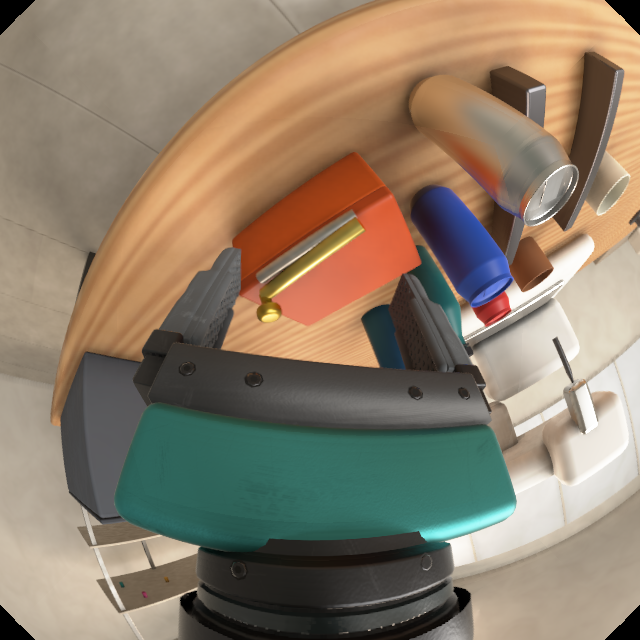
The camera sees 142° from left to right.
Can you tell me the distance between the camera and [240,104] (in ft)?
0.343

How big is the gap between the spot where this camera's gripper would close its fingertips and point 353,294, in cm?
6.8

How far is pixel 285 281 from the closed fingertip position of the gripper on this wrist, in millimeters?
21

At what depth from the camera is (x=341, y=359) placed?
623 millimetres

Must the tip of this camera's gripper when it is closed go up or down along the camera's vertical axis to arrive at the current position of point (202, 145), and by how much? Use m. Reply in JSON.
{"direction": "up", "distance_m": 0.081}

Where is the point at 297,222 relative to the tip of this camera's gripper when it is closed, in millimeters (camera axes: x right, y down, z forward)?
(-15, -39, 7)

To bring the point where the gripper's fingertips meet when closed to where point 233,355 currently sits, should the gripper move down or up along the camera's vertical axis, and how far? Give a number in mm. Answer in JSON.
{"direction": "down", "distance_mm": 33}

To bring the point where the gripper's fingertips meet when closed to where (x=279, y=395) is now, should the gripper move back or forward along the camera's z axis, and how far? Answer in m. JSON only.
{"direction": "back", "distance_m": 0.093}

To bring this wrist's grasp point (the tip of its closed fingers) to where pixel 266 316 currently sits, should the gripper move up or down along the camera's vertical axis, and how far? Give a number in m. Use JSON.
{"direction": "down", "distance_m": 0.022}

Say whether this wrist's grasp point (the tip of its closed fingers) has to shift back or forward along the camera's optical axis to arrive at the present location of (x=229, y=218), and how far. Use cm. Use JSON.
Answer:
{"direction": "forward", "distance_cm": 2.5}

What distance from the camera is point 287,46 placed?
0.085 meters

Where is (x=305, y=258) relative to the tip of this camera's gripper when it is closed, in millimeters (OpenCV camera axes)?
(-8, -11, -9)

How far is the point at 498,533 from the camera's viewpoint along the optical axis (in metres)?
1.455

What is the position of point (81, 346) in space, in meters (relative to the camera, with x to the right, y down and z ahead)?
(-0.315, 0.035, 0.236)

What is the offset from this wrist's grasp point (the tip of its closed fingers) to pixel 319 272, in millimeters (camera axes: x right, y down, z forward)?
(0, -8, 23)

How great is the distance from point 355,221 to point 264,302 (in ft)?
0.239

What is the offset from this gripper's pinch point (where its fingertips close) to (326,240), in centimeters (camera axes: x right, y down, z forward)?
(0.3, -1.9, -1.6)

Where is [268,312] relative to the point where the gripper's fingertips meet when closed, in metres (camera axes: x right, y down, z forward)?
(-0.031, 0.020, -0.001)
